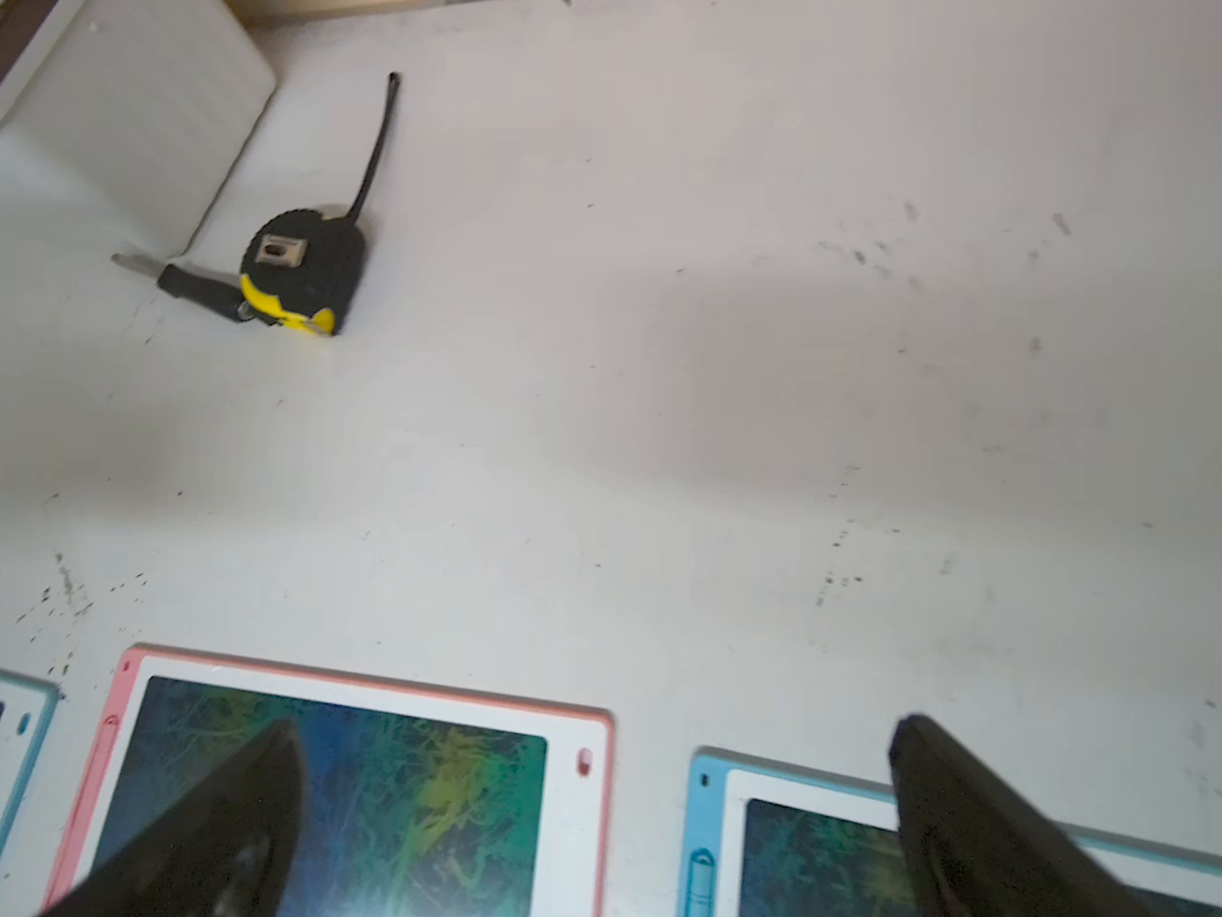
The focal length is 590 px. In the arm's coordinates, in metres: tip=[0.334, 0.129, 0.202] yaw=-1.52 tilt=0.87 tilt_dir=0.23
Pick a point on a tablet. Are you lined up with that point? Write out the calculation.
Tablet: at (451, 841)
Spot straight below the gripper: (674, 710)
Offset right in the picture ≈ -0.104 m
Offset up in the picture ≈ -0.053 m
Picture right, in the arm's axes = (cos(yaw), sin(yaw)) = (cos(-1.52), sin(-1.52)) = (0.051, -0.999)
Picture up, in the arm's axes = (-sin(yaw), cos(yaw)) = (0.999, 0.051)
Move = offset right × picture right + offset up × picture up = -0.104 × (0.051, -0.999) + (-0.053) × (0.999, 0.051) = (-0.058, 0.101) m
Target = tip + move = (0.334, 0.129) + (-0.058, 0.101) = (0.276, 0.230) m
Length of the move = √((-0.058)² + 0.101²) = 0.116 m
Lined up (within 0.02 m)? 0.116 ≥ 0.02, so no
